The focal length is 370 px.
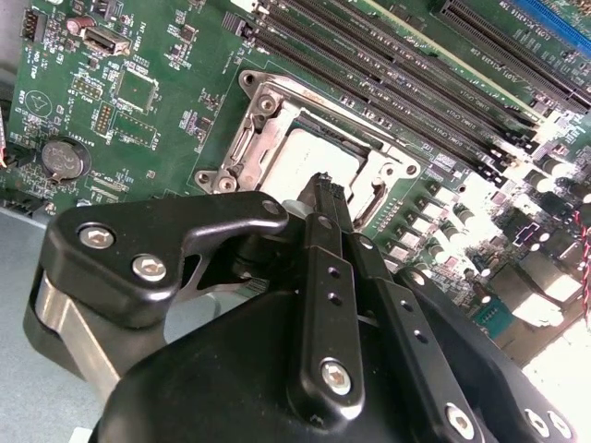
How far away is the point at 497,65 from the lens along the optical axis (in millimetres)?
169

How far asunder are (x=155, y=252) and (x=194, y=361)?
0.084 ft

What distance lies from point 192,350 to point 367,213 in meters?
0.15

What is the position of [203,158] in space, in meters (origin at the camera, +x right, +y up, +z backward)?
(-0.047, 0.031, -0.189)

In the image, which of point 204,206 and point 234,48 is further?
point 234,48

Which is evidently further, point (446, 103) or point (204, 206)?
point (446, 103)

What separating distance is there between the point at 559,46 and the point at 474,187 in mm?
74

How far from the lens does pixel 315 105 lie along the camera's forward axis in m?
0.17

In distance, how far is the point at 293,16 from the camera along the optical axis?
0.15 meters

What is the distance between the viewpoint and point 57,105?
6.90 inches

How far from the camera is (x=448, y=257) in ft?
0.72

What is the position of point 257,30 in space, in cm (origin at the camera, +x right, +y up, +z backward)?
(-1.6, 8.1, -15.7)

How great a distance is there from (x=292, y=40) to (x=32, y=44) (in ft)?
0.38

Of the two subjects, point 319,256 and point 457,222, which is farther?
point 457,222

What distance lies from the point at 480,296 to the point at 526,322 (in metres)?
0.03

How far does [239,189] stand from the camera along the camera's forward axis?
18.9cm

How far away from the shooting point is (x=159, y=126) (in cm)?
18.1

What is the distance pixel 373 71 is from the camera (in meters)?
0.17

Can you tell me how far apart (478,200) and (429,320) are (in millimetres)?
120

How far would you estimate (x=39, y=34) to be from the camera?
0.16 meters

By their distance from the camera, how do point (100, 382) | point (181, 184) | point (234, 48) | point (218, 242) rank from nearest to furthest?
point (100, 382), point (218, 242), point (234, 48), point (181, 184)

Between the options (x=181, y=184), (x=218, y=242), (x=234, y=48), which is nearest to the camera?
(x=218, y=242)

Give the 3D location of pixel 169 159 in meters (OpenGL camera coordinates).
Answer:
(-0.065, 0.031, -0.189)
